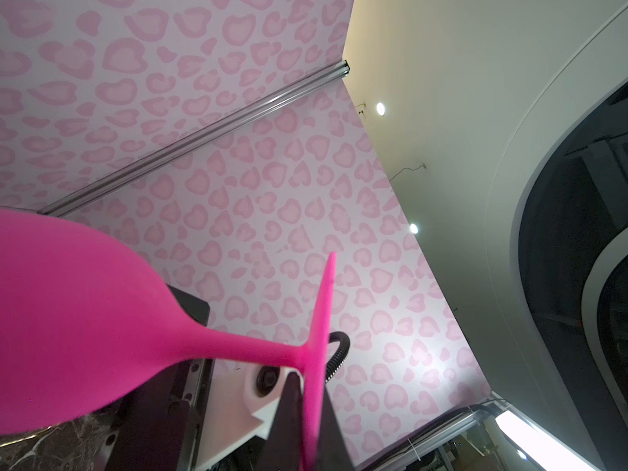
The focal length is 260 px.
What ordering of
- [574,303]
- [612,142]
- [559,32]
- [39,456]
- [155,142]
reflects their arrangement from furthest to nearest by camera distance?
[574,303] > [612,142] > [559,32] > [155,142] > [39,456]

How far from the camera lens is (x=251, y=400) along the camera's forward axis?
0.505 feet

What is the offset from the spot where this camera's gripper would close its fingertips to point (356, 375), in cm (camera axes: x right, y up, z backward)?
(12.9, -34.0, -70.2)

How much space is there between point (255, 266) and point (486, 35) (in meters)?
1.788

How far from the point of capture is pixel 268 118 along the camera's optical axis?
789 millimetres

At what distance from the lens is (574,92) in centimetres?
130.1

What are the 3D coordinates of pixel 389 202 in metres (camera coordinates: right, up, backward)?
(0.230, 0.094, -0.825)

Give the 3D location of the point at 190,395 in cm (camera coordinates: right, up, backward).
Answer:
(-8.3, -10.0, -17.3)

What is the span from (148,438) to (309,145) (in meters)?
0.754

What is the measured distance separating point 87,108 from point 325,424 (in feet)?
2.212

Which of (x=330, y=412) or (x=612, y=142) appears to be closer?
(x=330, y=412)

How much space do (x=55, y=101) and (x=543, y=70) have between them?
192.3 cm

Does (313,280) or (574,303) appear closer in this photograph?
(313,280)

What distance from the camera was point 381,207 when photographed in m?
0.822

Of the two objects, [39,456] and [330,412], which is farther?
[39,456]

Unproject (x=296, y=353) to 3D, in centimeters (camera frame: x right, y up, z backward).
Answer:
(-0.7, -4.3, -10.2)

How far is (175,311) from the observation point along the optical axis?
0.339ft

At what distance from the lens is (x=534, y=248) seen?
81.71 inches

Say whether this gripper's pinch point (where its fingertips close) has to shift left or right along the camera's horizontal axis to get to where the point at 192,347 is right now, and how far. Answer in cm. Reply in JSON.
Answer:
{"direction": "left", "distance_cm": 4.0}

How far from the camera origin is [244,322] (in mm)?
775

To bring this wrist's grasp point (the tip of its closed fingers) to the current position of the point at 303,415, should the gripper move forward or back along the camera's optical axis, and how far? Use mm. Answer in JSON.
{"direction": "back", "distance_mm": 22}

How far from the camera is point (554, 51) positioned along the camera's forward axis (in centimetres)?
129.8

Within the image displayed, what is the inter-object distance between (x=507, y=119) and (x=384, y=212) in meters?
1.360

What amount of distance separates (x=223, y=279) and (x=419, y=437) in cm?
70.8

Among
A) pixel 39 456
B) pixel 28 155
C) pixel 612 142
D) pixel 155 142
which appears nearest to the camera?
pixel 39 456

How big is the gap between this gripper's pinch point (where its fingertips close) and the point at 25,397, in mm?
85

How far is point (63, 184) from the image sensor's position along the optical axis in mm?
649
